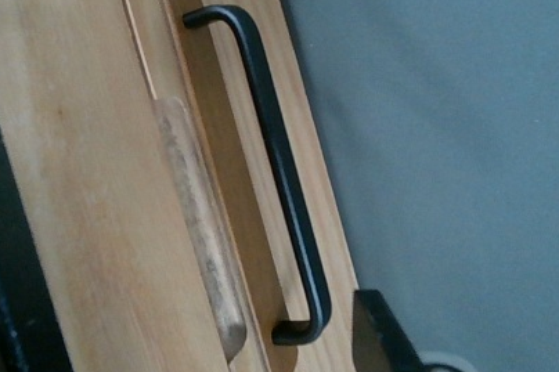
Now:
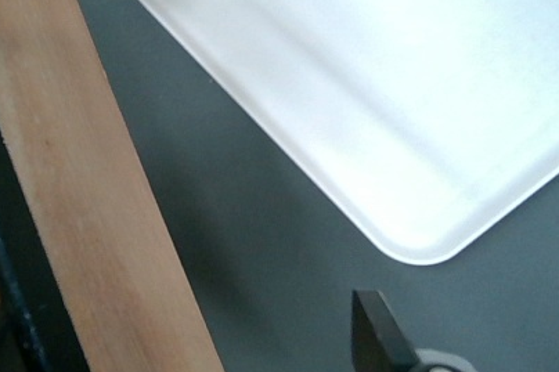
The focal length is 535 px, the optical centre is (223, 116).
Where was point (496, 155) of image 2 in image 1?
out of view
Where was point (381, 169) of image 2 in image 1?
out of view
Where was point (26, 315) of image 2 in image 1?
on the gripper
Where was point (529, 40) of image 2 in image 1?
out of view
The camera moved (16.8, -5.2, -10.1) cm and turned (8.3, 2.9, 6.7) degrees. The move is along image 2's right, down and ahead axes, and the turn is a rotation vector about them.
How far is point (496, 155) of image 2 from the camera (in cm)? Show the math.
In image 1: out of view, so can't triangulate
Depth by eye ≈ 32.3 cm
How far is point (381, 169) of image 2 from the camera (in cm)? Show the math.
In image 1: out of view, so can't triangulate
Depth by eye ≈ 35.4 cm
